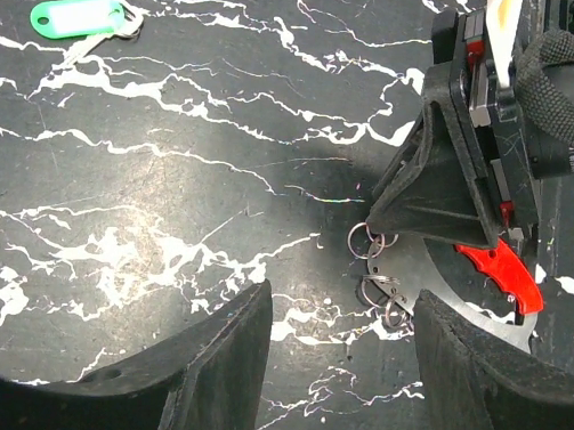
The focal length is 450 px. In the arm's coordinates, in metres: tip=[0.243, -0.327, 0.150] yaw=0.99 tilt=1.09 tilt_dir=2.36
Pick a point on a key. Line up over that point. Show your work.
Key: at (96, 43)
Spot straight below the gripper: (264, 306)
Gap right in the image ~ -0.105 m
Gap up in the image ~ 0.151 m
Image right, in the arm's axes = (cos(yaw), sin(yaw)) = (cos(0.99), sin(0.99)) = (0.549, 0.836)
Image up, in the arm's axes = (-sin(yaw), cos(yaw)) = (-0.836, 0.549)
Move = gap right * image right + gap up * image up = -0.105 * (0.549, 0.836) + 0.151 * (-0.836, 0.549) = (-0.184, -0.005) m
Goal = tip + move = (0.243, -0.327) + (-0.184, -0.005) = (0.059, -0.332) m
Length of the move = sqrt((-0.184)**2 + (-0.005)**2) = 0.184 m
Lined up already (within 0.02 m)? 0.184 >= 0.02, so no
